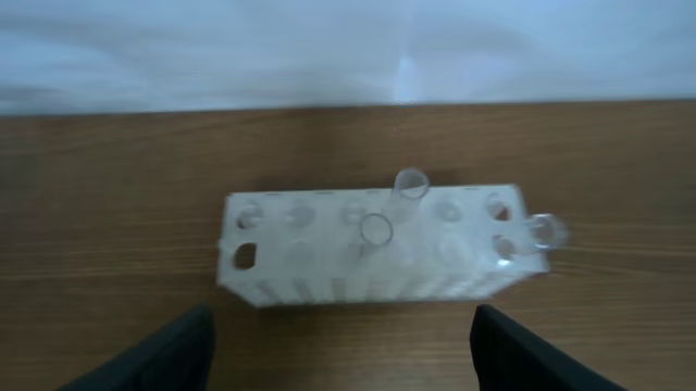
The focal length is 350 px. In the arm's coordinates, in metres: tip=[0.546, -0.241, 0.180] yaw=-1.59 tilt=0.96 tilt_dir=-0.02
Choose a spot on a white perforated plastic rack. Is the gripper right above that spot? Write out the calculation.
White perforated plastic rack: at (315, 266)
Where the gripper would land: (341, 363)
Gap right in the image: about -0.017 m
Gap up in the image: about 0.045 m
Image right, in the arm's axes = (cos(yaw), sin(yaw)) = (cos(-1.59), sin(-1.59)) = (-0.019, -1.000)
Image up, in the arm's axes = (-sin(yaw), cos(yaw)) = (1.000, -0.019)
Move = gap right * image right + gap up * image up = -0.017 * (-0.019, -1.000) + 0.045 * (1.000, -0.019) = (0.045, 0.016) m
New position = tip + move = (0.546, -0.241) + (0.045, 0.016) = (0.591, -0.225) m
Distance to move = sqrt(0.045^2 + 0.016^2) = 0.048 m
Lined up (within 0.02 m)? 0.048 >= 0.02, so no
